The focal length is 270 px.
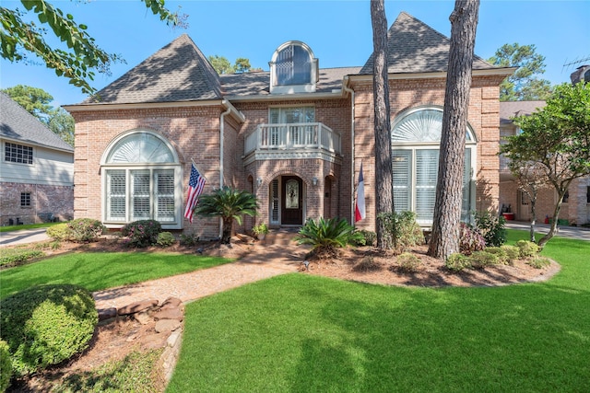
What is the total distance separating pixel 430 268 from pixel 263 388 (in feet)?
16.0

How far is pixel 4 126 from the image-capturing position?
15.7 metres

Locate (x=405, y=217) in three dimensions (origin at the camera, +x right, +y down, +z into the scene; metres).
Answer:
(2.96, 0.57, 7.16)

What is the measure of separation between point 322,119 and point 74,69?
9.72 m

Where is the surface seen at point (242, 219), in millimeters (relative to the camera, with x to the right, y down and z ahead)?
(-2271, 1005, 11625)

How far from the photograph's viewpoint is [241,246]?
30.4 feet

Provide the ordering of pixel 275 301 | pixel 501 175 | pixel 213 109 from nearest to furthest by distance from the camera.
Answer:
pixel 275 301, pixel 213 109, pixel 501 175

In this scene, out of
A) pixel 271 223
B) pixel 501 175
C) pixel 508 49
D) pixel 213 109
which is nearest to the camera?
pixel 213 109

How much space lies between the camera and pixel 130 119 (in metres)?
10.7

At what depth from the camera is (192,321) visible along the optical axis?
386 centimetres

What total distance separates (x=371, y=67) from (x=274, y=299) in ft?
29.9

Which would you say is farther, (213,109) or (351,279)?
(213,109)

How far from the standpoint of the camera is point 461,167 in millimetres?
6453

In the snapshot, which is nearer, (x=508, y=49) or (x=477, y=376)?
(x=477, y=376)

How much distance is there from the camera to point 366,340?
10.9 feet

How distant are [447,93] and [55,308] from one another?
828 cm

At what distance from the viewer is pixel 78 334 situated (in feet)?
9.70

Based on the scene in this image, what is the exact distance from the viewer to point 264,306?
4332 mm

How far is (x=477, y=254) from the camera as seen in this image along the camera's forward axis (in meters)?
6.29

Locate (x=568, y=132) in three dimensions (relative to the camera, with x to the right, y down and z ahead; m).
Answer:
(7.16, -1.69, 6.99)

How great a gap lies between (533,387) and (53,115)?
55.0 m

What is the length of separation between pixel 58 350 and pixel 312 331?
2.79 metres
